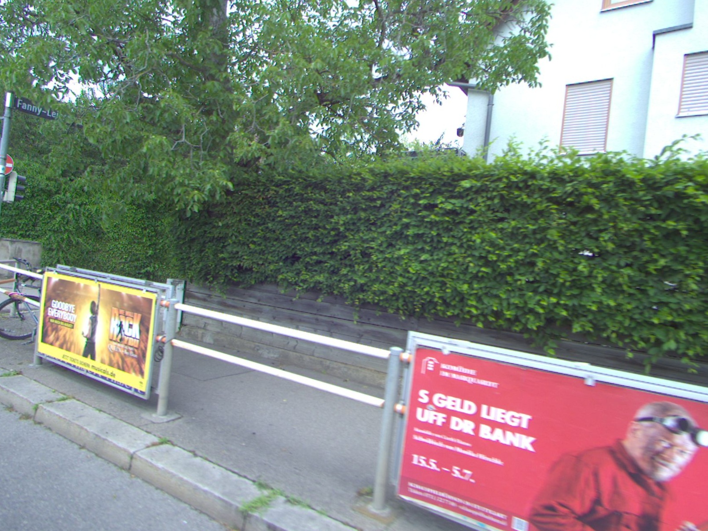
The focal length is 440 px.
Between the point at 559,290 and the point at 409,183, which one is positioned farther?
the point at 409,183

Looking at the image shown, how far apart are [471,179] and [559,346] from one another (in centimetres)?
193

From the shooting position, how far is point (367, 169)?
5289 mm

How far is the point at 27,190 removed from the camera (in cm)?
1359

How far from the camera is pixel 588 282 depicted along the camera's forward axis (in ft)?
13.7

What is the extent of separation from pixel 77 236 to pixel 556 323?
50.2ft

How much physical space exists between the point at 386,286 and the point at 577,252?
2050 mm

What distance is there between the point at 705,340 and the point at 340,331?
3782mm

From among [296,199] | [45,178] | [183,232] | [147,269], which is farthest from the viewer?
[147,269]

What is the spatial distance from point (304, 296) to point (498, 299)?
2.64m

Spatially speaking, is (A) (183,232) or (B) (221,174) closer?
(B) (221,174)

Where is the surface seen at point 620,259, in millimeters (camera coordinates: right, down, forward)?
(2473, -56, 4102)

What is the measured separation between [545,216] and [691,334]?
1573 millimetres

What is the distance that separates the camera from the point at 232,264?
20.9ft

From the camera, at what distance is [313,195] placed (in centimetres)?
574

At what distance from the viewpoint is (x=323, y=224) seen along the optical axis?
5.58m

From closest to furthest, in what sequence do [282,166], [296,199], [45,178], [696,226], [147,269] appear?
[696,226], [282,166], [296,199], [45,178], [147,269]

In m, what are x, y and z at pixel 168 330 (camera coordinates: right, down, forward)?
(-3.15, 1.06, 7.33)

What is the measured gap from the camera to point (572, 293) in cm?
422

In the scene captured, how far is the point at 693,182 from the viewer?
3.89 meters

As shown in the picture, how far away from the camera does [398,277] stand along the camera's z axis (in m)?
5.10

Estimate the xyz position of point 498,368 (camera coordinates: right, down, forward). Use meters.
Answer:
(1.60, 1.10, 4.84)

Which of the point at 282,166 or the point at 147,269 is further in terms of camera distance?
the point at 147,269
